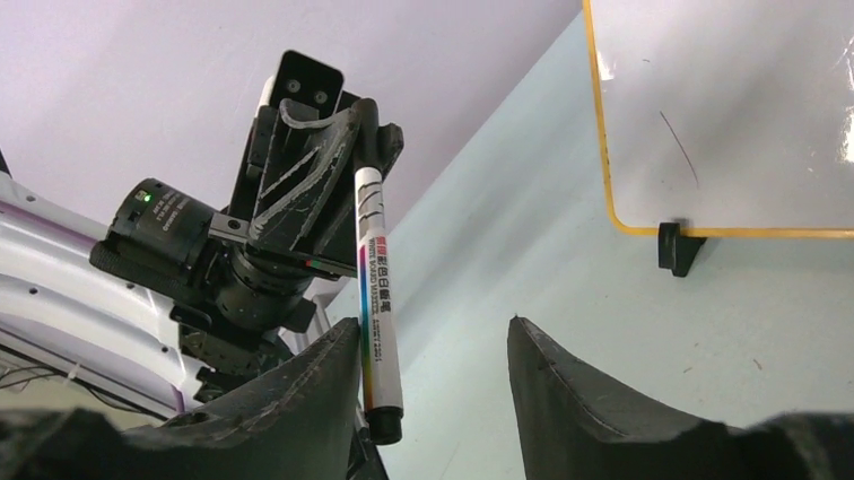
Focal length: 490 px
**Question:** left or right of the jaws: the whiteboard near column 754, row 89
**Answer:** That's right.

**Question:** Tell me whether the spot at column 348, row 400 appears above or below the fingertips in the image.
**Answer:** In the image, the spot at column 348, row 400 is below the fingertips.

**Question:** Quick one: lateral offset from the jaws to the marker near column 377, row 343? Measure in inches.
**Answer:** Something like 0.6 inches left.

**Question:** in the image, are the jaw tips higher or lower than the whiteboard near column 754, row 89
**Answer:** The jaw tips are lower in the image.

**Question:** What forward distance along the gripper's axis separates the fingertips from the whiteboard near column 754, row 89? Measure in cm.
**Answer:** 16.9 centimeters or so.

